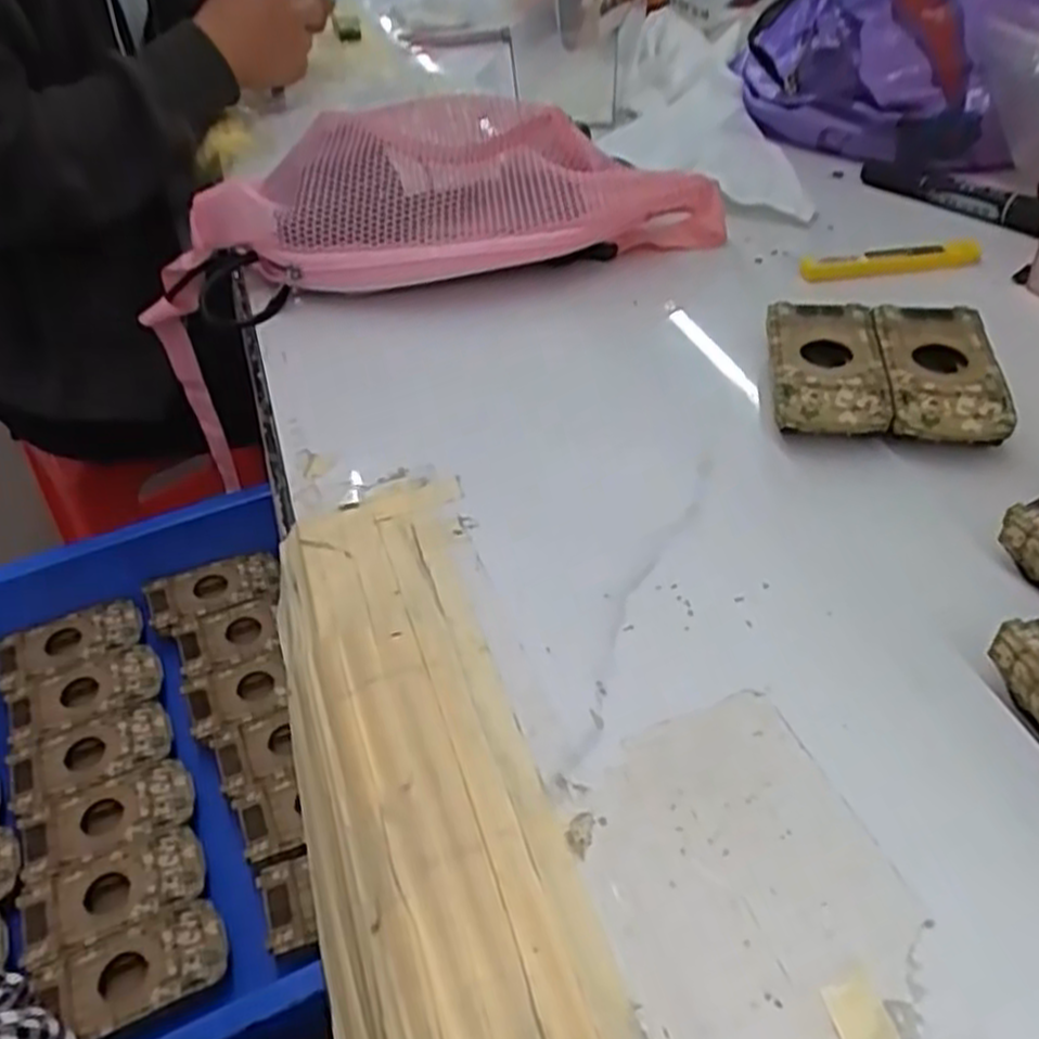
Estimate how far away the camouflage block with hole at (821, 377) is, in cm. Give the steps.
Edges: (829, 305), (829, 435)
Real size across the view ≈ 6.3 cm
Size in the image = 435 - 305 = 130 px
Focal length ≈ 870 px
Distance from the camera = focal length × real size / size in the image = 870 × 6.3 / 130 = 42.2 cm
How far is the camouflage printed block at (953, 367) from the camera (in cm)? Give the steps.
Edges: (872, 310), (1009, 437)
Real size across the view ≈ 8.8 cm
Size in the image = √((1009 - 872)² + (437 - 310)²) = 187 px
Distance from the camera = focal length × real size / size in the image = 870 × 8.8 / 187 = 40.9 cm
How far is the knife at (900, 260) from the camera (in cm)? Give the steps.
Edges: (800, 273), (981, 251)
Real size across the view ≈ 10.7 cm
Size in the image = √((981 - 800)² + (273 - 251)²) = 182 px
Distance from the camera = focal length × real size / size in the image = 870 × 10.7 / 182 = 51.1 cm
